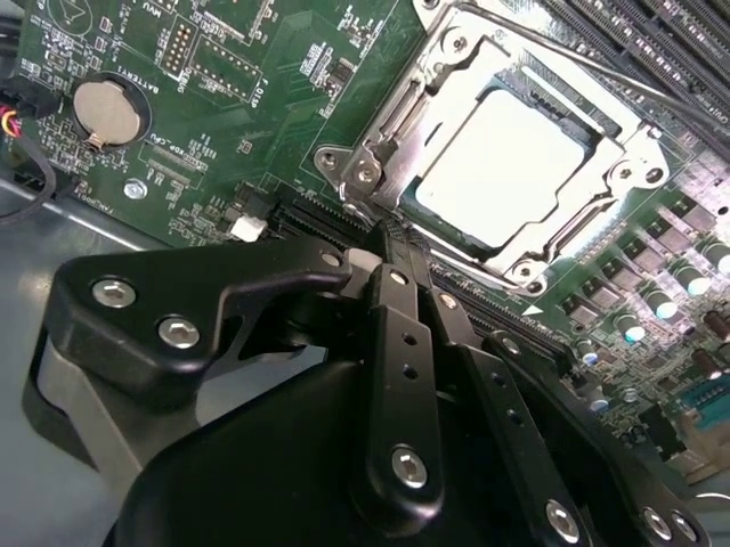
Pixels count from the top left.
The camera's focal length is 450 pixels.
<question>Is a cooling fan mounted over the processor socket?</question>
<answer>No, the socket has no fan on it.</answer>
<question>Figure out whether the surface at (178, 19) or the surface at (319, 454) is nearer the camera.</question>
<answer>That's the surface at (319, 454).</answer>
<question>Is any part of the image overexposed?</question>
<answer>Yes, the shiny top of the processor is blown out to plain white.</answer>
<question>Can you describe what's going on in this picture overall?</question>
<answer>A black robotic hand with jointed fingers and visible screws reaches over a green computer circuit board. A processor sits in a metal socket frame near the top, with a round coin battery to the left and dark slots and small components around it. Part of a smooth grey metal surface shows at the lower left.</answer>
